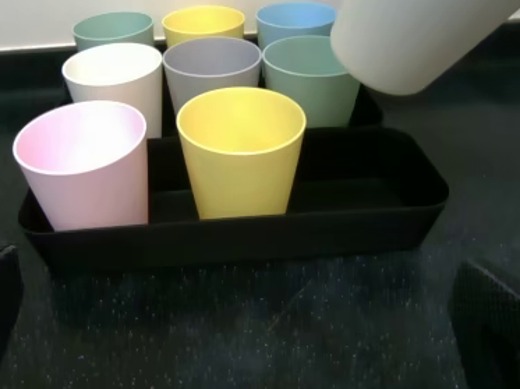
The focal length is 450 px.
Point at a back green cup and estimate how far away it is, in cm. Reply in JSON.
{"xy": [319, 77], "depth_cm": 31.4}
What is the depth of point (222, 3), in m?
0.48
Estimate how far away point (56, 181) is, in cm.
23.8
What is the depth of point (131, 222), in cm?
27.3
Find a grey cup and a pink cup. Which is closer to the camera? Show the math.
Grey cup: at (211, 63), depth ≈ 37.6 cm
Pink cup: at (80, 145), depth ≈ 29.2 cm
Comparison: 29.2 < 37.6
Answer: pink cup
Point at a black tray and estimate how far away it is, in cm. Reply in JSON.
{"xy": [368, 198], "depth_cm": 33.1}
